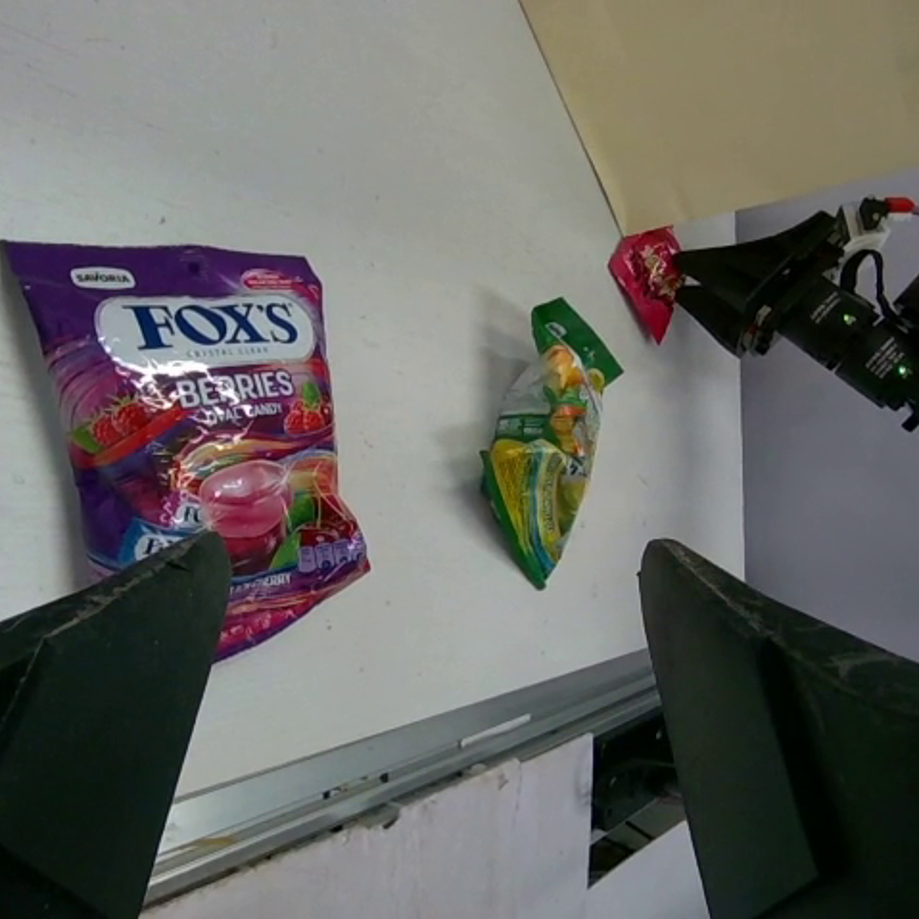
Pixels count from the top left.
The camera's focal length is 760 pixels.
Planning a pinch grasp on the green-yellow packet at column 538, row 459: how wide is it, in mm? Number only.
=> 65
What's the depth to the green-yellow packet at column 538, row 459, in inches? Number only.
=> 17.2
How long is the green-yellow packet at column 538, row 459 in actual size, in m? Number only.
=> 0.150
